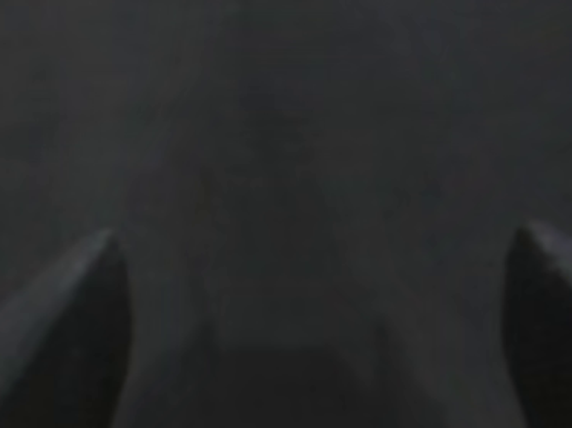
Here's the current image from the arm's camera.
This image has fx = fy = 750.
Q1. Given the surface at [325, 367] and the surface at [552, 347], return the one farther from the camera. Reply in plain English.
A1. The surface at [325, 367] sits farther back.

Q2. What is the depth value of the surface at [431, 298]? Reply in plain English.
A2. Approximately 29.1 centimeters.

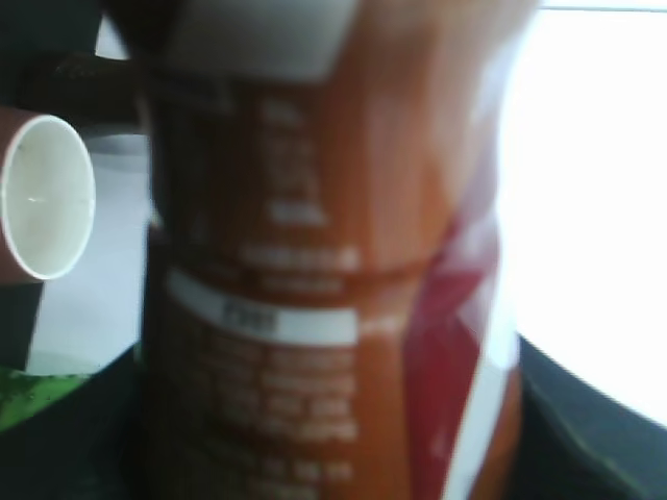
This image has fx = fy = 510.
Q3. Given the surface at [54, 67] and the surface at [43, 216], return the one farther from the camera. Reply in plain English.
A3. The surface at [54, 67] sits farther back.

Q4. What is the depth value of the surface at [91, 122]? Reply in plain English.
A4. Approximately 35.6 centimeters.

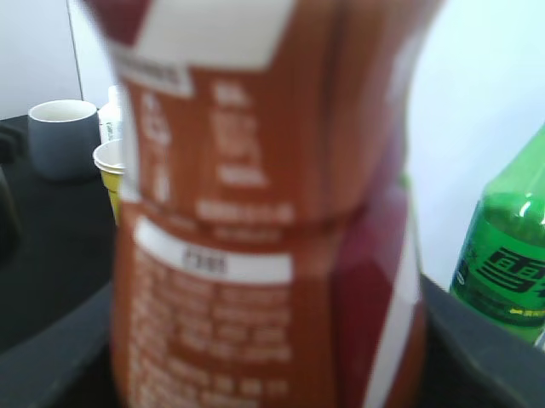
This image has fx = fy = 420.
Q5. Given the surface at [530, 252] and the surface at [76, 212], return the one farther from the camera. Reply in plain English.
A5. The surface at [76, 212] sits farther back.

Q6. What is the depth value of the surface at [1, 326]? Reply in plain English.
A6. Approximately 33.7 centimeters.

